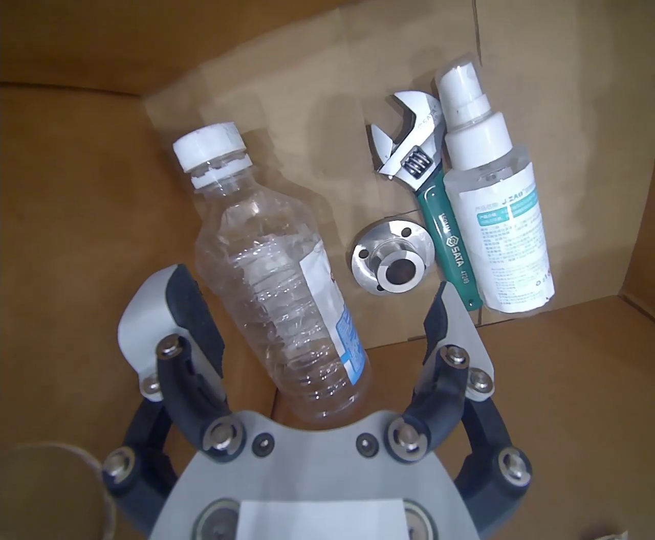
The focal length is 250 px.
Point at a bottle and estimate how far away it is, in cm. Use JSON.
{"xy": [260, 252], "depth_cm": 10.8}
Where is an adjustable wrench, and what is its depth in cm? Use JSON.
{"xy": [412, 160], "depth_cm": 13.2}
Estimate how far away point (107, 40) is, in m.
0.07
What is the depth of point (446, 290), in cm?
11.2
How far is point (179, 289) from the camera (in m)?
0.09
